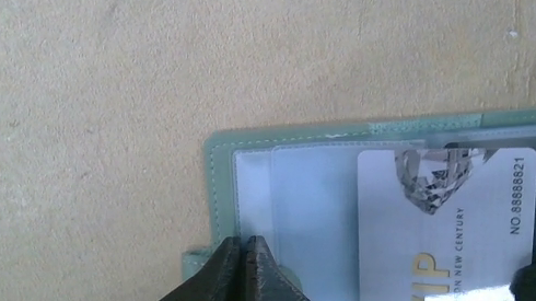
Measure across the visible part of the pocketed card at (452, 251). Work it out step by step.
Physical size ≈ 5.6 cm
Opposite edges: (359, 251), (531, 251)
Size in the image = 531 - 359 = 172 px
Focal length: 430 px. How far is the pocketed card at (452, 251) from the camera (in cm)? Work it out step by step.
Depth = focal length × physical size / size in the image = 430 × 5.6 / 172 = 14.0 cm
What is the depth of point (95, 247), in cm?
15.1
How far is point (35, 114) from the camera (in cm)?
14.2
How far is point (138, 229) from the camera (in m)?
0.15
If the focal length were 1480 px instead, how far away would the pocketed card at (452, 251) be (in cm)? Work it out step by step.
Depth = focal length × physical size / size in the image = 1480 × 5.6 / 172 = 48.2 cm
